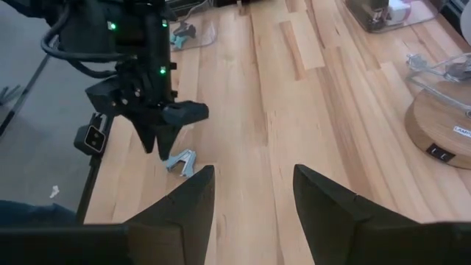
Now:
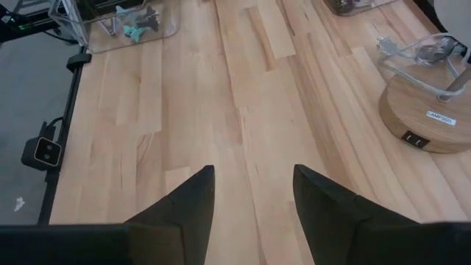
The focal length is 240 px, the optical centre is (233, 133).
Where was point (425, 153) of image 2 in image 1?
[450, 167]
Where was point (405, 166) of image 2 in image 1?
[429, 179]
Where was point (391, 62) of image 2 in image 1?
[420, 78]
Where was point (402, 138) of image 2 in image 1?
[426, 150]
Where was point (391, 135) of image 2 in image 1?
[416, 148]
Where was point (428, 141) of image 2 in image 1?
[454, 155]
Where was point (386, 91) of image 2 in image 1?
[413, 105]
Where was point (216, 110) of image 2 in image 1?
[246, 113]
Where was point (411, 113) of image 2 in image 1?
[436, 127]
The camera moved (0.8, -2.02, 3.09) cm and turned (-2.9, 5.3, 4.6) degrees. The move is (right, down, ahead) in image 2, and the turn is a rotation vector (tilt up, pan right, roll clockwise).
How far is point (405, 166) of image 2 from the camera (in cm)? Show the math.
Same point in image 1: (429, 179)
Lens distortion: small
Without the rotation = (429, 179) rotated by (2.9, -5.3, -4.6) degrees = (396, 150)
Parallax in y = 150 - 166 = -16 px
Pixels from centre = 150 - 133 = 17 px
Depth = (focal length · move down - pixels from centre · move ahead) / parallax = (240 · (-2.02) - 17 · 3.09) / (-16) = (-484.8 - 52.53) / (-16) = -537.33 / (-16) = 33.6 cm
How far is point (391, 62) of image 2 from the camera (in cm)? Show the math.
Same point in image 1: (420, 78)
Lens distortion: small
Without the rotation = (420, 78) rotated by (2.9, -5.3, -4.6) degrees = (384, 56)
Parallax in x = 384 - 391 = -7 px, too small to triangulate
Estimated depth ≈ 41.3 cm
